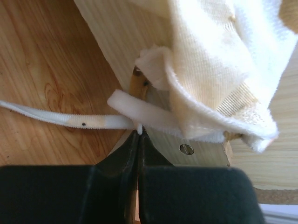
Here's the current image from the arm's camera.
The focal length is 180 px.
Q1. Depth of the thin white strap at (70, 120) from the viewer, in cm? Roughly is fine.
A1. 14 cm.

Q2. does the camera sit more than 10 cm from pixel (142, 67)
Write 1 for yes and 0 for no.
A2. 0

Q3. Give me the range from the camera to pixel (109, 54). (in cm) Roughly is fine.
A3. 9 cm.

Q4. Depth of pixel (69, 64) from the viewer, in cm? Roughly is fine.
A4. 17 cm.

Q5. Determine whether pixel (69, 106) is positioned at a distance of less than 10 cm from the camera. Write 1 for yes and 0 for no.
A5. 0

